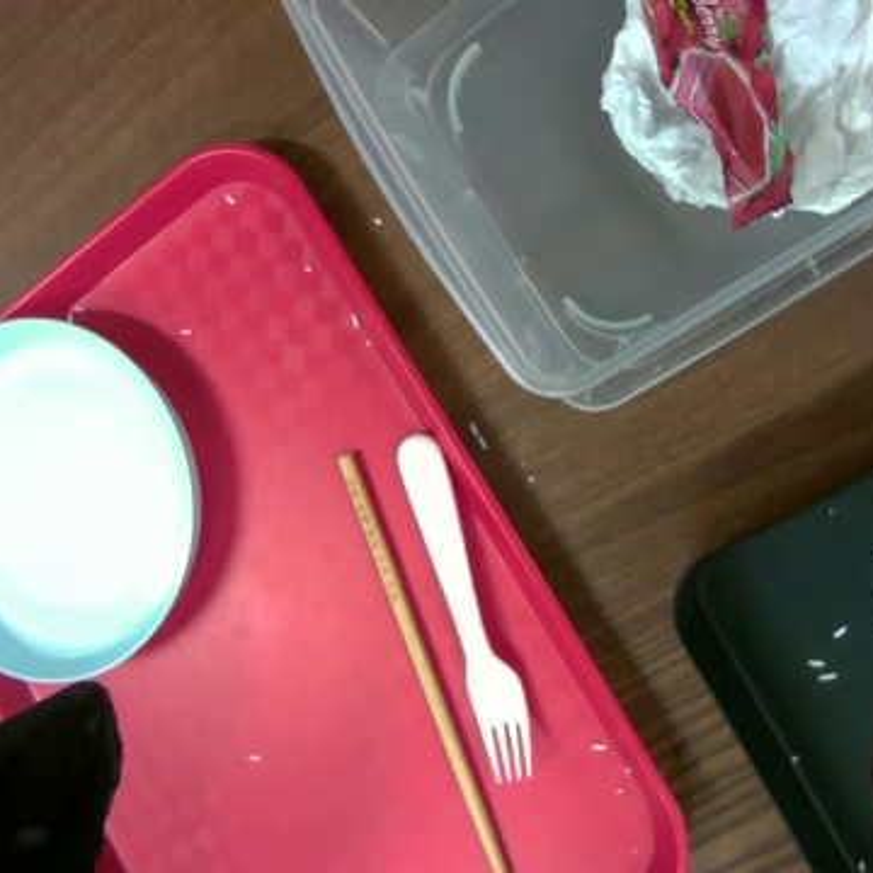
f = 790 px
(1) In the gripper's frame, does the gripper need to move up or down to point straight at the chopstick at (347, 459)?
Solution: Down.
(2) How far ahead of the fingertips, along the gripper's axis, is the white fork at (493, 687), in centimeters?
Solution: 20.5 cm.
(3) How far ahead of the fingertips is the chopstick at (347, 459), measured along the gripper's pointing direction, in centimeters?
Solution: 26.1 cm.
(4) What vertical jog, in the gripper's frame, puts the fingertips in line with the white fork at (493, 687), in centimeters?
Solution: Down: 18.1 cm.
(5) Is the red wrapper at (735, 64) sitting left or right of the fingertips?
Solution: Right.
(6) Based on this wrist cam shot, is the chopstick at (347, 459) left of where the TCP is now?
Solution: Yes.
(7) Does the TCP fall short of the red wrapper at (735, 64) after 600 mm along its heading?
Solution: No.
